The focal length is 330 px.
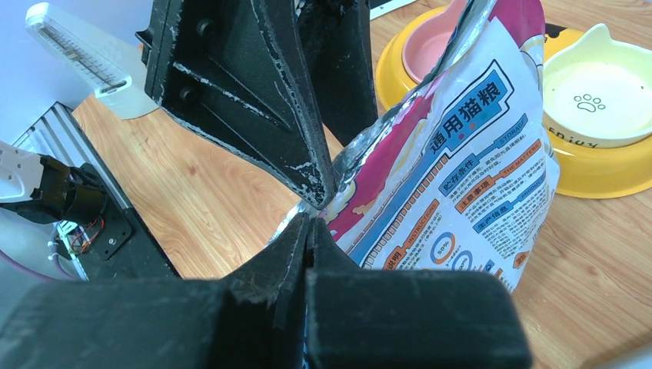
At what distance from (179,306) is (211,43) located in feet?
0.384

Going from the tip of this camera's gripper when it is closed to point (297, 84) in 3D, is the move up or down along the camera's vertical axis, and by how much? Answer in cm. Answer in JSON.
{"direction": "up", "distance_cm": 5.2}

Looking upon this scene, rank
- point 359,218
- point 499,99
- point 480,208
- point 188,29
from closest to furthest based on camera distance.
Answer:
point 188,29 → point 359,218 → point 499,99 → point 480,208

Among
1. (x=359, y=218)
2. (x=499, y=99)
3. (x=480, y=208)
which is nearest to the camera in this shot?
(x=359, y=218)

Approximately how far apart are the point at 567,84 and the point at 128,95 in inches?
26.12

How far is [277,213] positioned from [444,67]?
0.362m

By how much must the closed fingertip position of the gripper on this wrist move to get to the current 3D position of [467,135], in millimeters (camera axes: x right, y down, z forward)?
(90, -45, 41)

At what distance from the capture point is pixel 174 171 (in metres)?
0.557

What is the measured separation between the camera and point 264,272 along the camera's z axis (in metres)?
0.085

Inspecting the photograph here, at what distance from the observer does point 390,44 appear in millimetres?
505

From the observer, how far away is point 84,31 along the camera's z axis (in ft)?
1.652

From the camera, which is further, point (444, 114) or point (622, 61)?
point (622, 61)

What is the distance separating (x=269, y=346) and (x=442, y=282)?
37mm

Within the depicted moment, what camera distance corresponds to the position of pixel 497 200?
22.7cm

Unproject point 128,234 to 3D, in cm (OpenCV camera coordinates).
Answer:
(-31.4, 8.3, 52.9)

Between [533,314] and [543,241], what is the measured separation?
0.268 feet

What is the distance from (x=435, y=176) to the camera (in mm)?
194

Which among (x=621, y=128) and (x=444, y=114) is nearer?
(x=444, y=114)

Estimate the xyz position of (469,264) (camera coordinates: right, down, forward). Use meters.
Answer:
(0.113, 0.063, 0.252)

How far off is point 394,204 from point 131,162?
0.565 metres

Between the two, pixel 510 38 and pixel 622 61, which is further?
pixel 622 61

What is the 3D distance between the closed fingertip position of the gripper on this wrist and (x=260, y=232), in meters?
0.341

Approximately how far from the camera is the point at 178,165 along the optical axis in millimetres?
558

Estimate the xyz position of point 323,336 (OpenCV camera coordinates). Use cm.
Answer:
(0.0, 1.4, 3.0)

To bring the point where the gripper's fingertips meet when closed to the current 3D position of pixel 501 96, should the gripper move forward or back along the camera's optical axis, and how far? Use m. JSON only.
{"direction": "forward", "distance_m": 0.035}

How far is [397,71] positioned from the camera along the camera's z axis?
448 millimetres

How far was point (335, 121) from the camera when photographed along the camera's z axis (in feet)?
0.590
